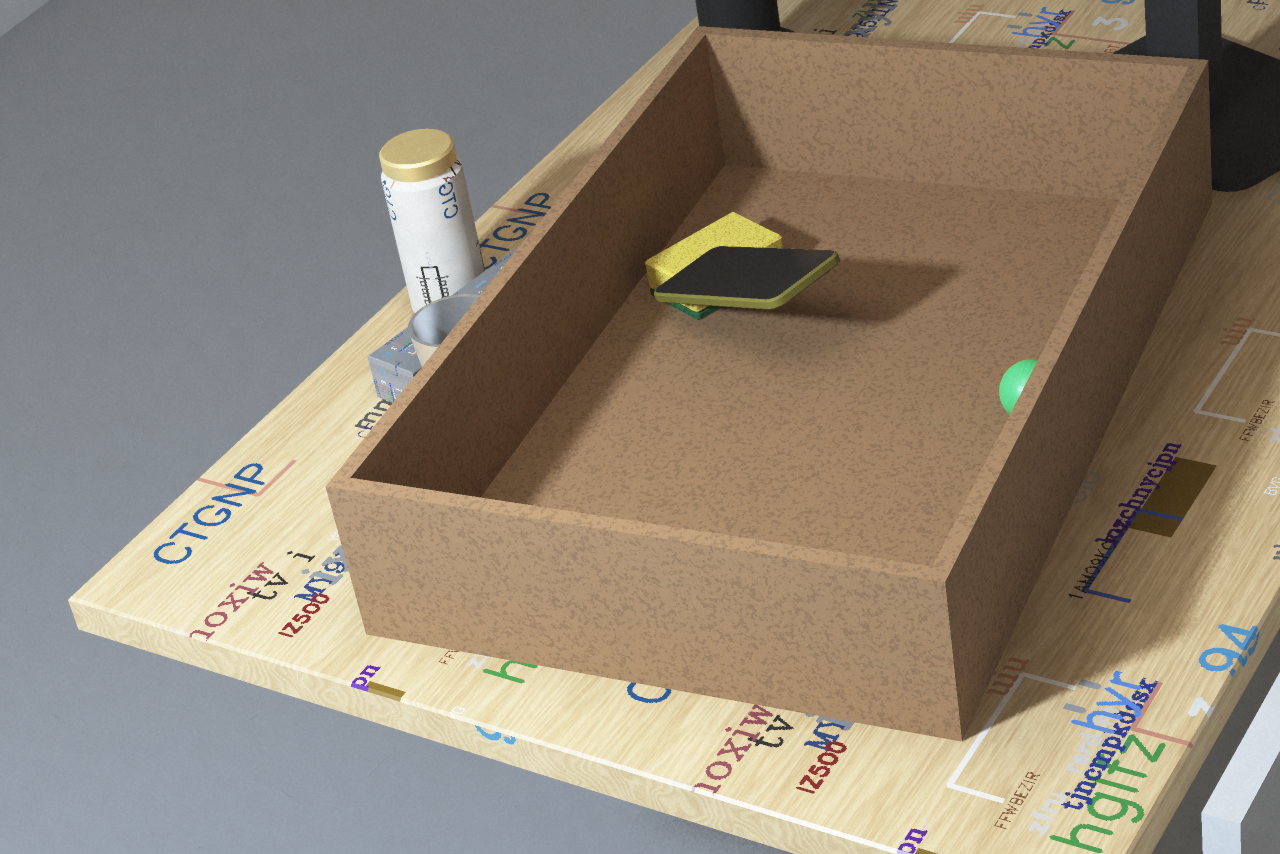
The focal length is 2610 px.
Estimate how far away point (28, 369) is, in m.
3.574
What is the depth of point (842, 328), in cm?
186.9
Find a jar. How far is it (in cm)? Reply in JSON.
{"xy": [430, 214], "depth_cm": 189.7}
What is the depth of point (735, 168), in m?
2.076
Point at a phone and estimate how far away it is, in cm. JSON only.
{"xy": [747, 277], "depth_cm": 182.5}
